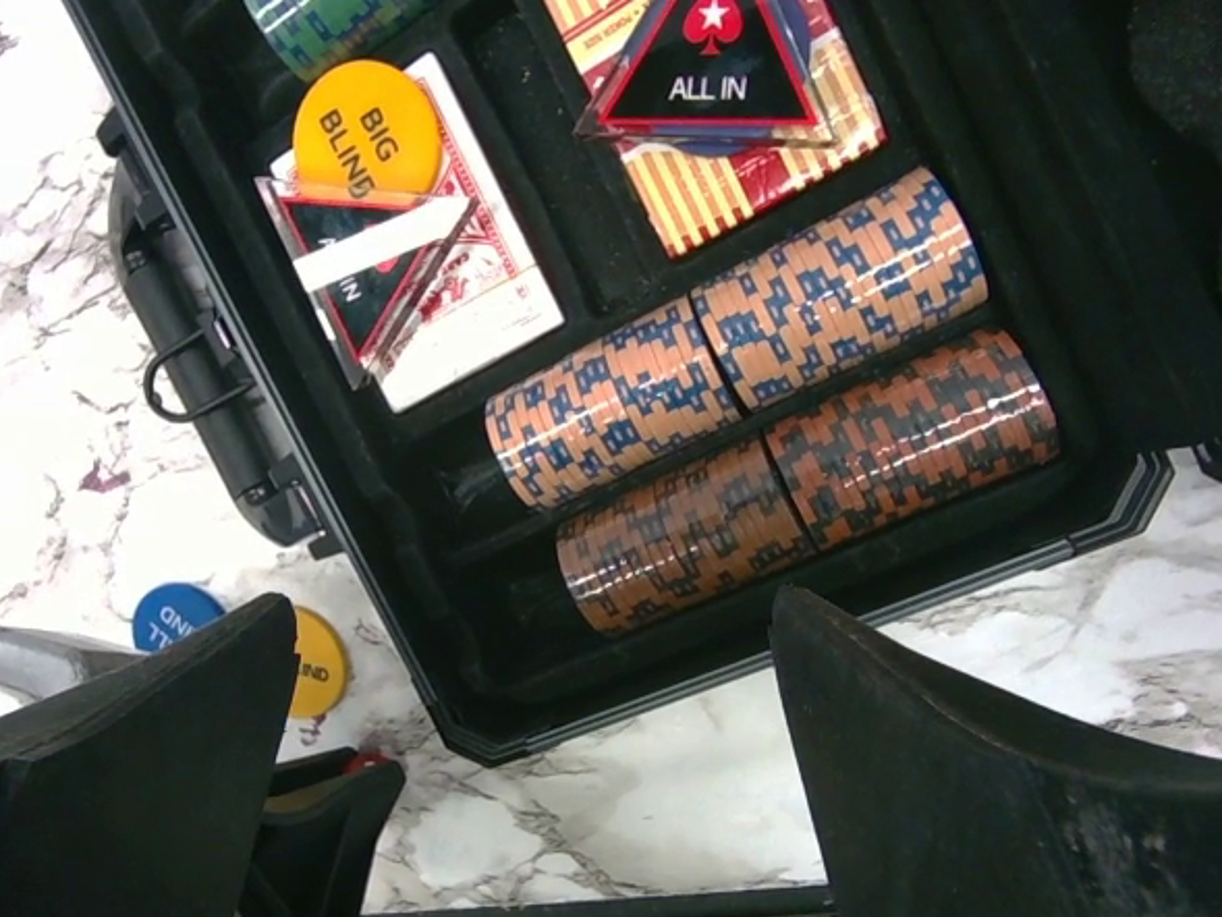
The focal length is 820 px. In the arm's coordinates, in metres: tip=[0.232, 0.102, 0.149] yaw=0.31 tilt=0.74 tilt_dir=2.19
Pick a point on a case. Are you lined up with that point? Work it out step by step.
Case: pixel (1090, 208)
Going straight down, the gripper lands at: (631, 517)
Error right in the picture ≈ 0.106 m
Error up in the picture ≈ 0.076 m
Picture right, in the arm's axes = (cos(yaw), sin(yaw)) = (cos(0.31), sin(0.31)) = (0.952, 0.305)
Picture up, in the arm's axes = (-sin(yaw), cos(yaw)) = (-0.305, 0.952)
Move = error right × picture right + error up × picture up = 0.106 × (0.952, 0.305) + 0.076 × (-0.305, 0.952) = (0.078, 0.105) m
New position = tip + move = (0.232, 0.102) + (0.078, 0.105) = (0.310, 0.207) m
Distance to move = √(0.078² + 0.105²) = 0.131 m
Lined up (within 0.02 m)? 0.131 ≥ 0.02, so no
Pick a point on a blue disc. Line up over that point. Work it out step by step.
Blue disc: pixel (173, 610)
Going straight down, the gripper lands at: (631, 517)
Error right in the picture ≈ -0.202 m
Error up in the picture ≈ -0.055 m
Picture right, in the arm's axes = (cos(yaw), sin(yaw)) = (cos(0.31), sin(0.31)) = (0.952, 0.305)
Picture up, in the arm's axes = (-sin(yaw), cos(yaw)) = (-0.305, 0.952)
Move = error right × picture right + error up × picture up = -0.202 × (0.952, 0.305) + (-0.055) × (-0.305, 0.952) = (-0.176, -0.114) m
New position = tip + move = (0.232, 0.102) + (-0.176, -0.114) = (0.056, -0.012) m
Distance to move = √((-0.176)² + (-0.114)²) = 0.210 m
Lined up already (within 0.02 m)? 0.210 ≥ 0.02, so no
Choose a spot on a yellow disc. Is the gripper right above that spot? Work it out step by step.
Yellow disc: pixel (366, 123)
Going straight down, the gripper lands at: (631, 517)
Error right in the picture ≈ -0.083 m
Error up in the picture ≈ 0.118 m
Picture right, in the arm's axes = (cos(yaw), sin(yaw)) = (cos(0.31), sin(0.31)) = (0.952, 0.305)
Picture up, in the arm's axes = (-sin(yaw), cos(yaw)) = (-0.305, 0.952)
Move = error right × picture right + error up × picture up = -0.083 × (0.952, 0.305) + 0.118 × (-0.305, 0.952) = (-0.115, 0.087) m
New position = tip + move = (0.232, 0.102) + (-0.115, 0.087) = (0.117, 0.189) m
Distance to move = √((-0.115)² + 0.087²) = 0.144 m
Lined up (within 0.02 m)? 0.144 ≥ 0.02, so no
